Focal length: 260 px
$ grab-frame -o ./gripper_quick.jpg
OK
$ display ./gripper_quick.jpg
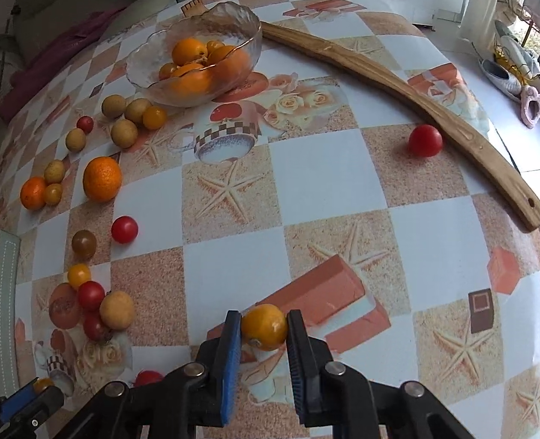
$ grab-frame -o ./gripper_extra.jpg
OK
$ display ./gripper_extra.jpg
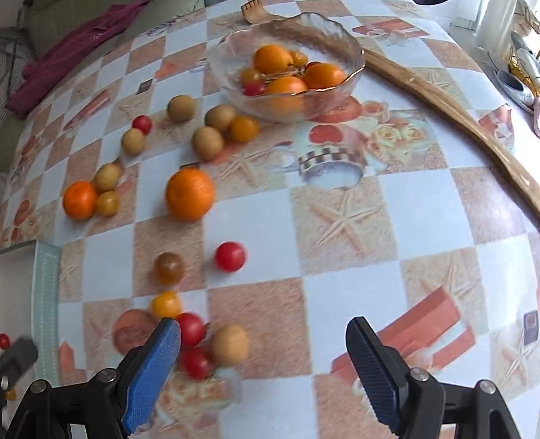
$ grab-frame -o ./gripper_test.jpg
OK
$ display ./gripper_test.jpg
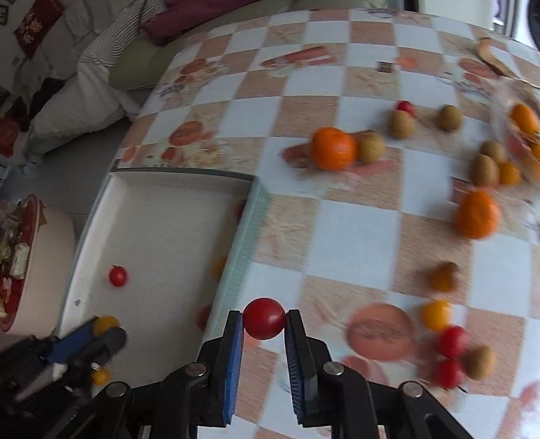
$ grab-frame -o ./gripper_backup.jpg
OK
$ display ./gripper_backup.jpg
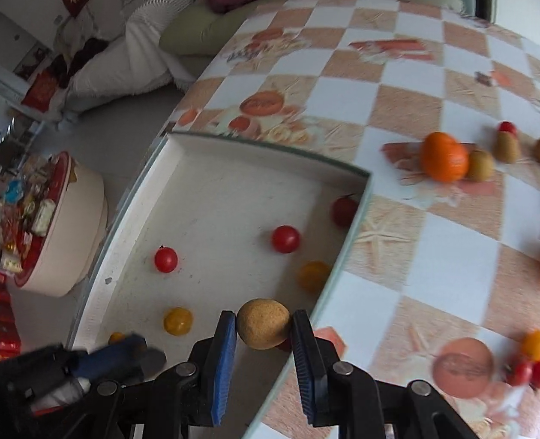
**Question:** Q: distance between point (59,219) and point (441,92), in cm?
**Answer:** ~127.6 centimetres

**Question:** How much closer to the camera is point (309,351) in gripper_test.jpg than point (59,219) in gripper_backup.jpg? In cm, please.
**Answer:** 79.8 centimetres

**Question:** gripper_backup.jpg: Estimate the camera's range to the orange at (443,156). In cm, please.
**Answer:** ~14.8 centimetres

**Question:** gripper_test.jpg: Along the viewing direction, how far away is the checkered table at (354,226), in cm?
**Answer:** ~19.8 centimetres

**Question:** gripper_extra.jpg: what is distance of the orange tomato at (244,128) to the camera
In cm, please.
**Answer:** ~19.7 centimetres

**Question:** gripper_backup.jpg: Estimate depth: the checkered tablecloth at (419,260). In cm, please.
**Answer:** ~15.8 centimetres

